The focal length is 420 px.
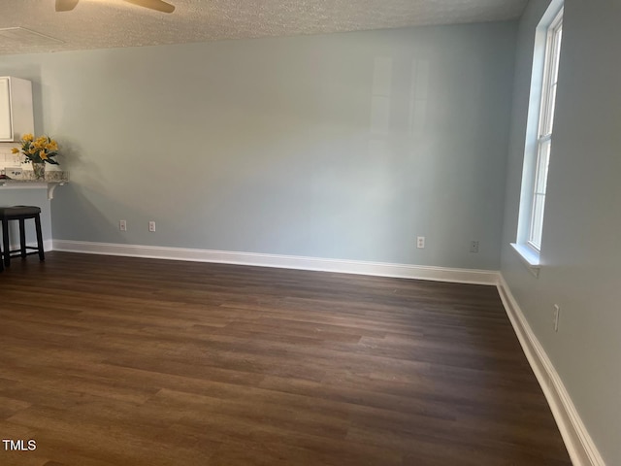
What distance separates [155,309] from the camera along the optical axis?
3.24 meters

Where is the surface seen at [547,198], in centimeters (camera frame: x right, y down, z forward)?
(132, -19, 234)

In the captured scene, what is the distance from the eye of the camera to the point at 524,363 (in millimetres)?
2367

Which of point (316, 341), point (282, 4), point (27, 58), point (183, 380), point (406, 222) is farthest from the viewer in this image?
point (27, 58)

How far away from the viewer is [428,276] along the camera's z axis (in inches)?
168

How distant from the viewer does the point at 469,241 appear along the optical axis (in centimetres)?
416

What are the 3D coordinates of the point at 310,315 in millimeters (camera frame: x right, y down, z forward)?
(-4, 612, 3146)

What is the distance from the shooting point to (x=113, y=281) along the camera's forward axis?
405cm

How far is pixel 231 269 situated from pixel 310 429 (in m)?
3.01

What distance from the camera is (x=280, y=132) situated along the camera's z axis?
4531 millimetres

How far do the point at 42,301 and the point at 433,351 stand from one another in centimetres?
302

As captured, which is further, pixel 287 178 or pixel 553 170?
pixel 287 178

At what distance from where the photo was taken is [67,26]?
4180 millimetres

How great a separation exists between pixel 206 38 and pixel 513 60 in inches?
121

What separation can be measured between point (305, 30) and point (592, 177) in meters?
3.32

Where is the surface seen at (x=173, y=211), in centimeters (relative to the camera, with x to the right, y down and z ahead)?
(-163, -26, 501)

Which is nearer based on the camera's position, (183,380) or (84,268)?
(183,380)

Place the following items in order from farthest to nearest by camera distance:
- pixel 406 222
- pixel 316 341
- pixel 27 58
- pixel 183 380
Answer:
pixel 27 58 > pixel 406 222 > pixel 316 341 > pixel 183 380

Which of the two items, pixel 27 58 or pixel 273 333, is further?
pixel 27 58

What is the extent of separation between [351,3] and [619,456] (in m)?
3.47

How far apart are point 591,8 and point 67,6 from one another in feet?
10.6

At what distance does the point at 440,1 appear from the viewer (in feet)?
11.3

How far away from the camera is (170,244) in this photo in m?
5.08
